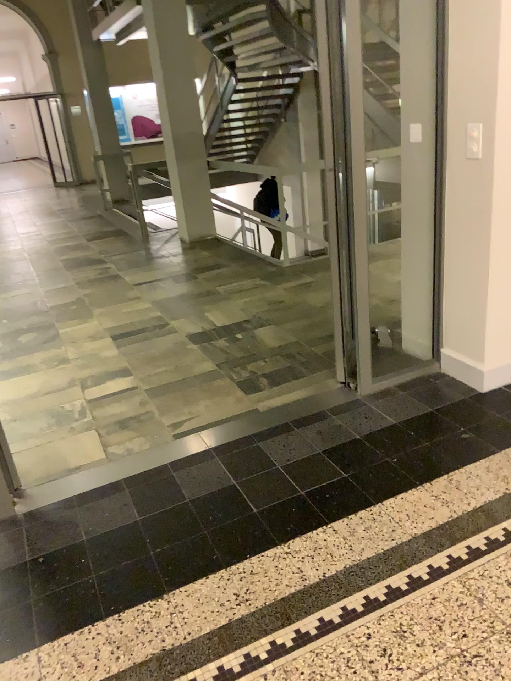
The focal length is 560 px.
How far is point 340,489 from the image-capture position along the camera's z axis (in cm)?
215

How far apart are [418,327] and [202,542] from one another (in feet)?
5.60

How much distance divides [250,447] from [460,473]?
87 cm

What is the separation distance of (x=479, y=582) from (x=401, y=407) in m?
1.04

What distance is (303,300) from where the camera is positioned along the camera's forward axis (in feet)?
14.0

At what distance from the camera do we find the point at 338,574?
5.81 feet

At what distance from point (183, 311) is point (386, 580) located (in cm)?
290

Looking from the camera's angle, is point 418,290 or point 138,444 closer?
point 138,444

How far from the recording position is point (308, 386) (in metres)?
2.95

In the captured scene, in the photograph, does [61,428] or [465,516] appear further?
[61,428]

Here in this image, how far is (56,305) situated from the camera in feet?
15.6

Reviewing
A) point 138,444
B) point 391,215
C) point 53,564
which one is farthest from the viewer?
point 391,215

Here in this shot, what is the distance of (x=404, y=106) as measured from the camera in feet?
8.66

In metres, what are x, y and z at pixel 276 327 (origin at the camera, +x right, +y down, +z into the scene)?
(0.15, -0.04, 3.80)

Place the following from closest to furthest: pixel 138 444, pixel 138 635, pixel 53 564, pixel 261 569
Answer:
1. pixel 138 635
2. pixel 261 569
3. pixel 53 564
4. pixel 138 444

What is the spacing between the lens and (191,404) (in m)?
2.90

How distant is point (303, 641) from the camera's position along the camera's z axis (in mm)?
1564

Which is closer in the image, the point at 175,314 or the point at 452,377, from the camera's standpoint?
the point at 452,377

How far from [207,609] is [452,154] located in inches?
82.4

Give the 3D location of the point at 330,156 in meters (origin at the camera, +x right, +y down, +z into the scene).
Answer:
(0.33, -0.78, 2.49)

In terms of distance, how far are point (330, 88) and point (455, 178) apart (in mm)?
697

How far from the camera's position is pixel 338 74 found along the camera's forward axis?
7.54ft

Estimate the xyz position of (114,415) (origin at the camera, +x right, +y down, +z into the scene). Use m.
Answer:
(-0.72, 0.42, 2.88)
